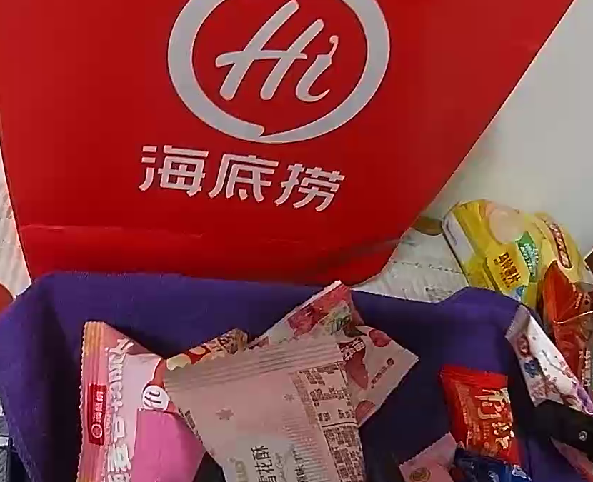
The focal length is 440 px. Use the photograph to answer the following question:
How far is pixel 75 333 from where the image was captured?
19.5cm

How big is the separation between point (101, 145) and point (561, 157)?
1.425 ft

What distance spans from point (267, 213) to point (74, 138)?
103 mm

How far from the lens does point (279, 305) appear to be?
0.234m

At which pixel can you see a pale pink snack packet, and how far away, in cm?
(298, 463), 9.7 cm

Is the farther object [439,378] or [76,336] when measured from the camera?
[439,378]

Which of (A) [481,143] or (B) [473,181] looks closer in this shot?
(A) [481,143]

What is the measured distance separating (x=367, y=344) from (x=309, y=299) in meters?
0.040

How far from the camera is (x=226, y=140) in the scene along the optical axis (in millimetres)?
188

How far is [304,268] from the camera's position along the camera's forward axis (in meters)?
0.262

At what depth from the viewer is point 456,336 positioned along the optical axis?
27.3 centimetres

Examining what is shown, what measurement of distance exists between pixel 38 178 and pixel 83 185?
0.023m

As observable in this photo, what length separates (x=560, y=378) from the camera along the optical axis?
20.2 centimetres

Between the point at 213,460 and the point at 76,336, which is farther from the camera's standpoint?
the point at 76,336

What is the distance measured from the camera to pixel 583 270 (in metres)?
0.390

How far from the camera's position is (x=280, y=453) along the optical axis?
0.098 meters

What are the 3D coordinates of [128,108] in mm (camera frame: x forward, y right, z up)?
(166, -67, 57)

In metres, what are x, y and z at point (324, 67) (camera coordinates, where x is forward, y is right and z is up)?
(0.167, 0.011, 0.071)

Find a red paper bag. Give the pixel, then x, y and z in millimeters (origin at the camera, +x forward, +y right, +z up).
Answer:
(276,72), at (166, -8, 68)
